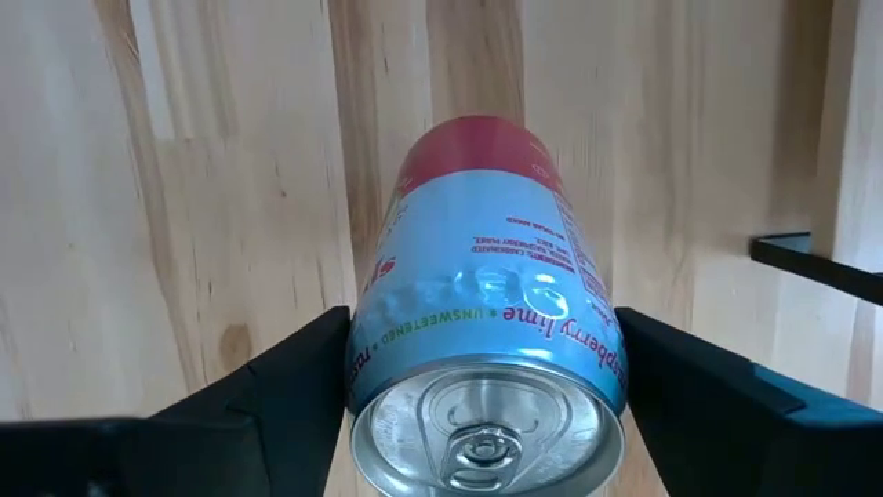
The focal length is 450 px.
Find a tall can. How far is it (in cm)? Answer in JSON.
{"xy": [489, 365], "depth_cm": 7.7}
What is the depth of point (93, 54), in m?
0.20
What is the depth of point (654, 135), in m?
0.22
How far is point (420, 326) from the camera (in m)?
0.08
